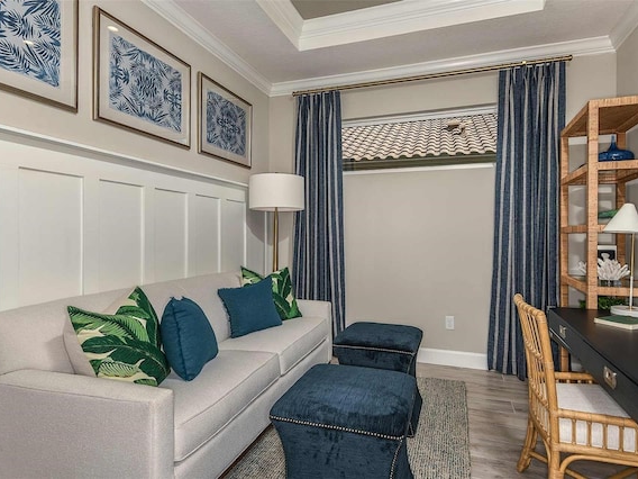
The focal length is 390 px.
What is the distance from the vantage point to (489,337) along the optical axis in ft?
10.6

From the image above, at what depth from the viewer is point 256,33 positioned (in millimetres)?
2937

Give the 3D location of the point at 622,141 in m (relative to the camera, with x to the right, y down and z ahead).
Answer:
(2.19, -0.71, 2.73)

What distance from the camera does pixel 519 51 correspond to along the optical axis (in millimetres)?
3119

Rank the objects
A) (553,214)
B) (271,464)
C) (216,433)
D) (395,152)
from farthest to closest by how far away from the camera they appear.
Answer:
(395,152)
(553,214)
(271,464)
(216,433)

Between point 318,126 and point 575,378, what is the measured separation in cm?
289

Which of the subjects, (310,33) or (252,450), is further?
(310,33)

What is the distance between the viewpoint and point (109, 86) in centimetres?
218

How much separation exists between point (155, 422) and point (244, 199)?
2.48m

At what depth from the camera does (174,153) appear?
2.71 m

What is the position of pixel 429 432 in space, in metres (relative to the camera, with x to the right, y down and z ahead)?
(0.63, 1.10, 2.19)

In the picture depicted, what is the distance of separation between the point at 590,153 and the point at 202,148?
102 inches

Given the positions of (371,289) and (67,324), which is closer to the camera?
(67,324)

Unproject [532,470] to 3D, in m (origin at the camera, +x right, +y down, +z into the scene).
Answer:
(1.04, 1.12, 1.84)

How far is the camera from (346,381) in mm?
1734

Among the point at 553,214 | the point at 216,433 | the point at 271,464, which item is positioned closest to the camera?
the point at 216,433

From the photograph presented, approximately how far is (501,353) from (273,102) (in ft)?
10.5

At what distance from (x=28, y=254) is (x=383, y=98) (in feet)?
9.92

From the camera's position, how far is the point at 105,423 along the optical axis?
1302 millimetres

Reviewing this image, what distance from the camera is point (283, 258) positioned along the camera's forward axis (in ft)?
13.2

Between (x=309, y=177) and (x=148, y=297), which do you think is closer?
(x=148, y=297)

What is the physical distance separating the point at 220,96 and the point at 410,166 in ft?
5.81

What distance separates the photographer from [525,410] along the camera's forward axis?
2471mm
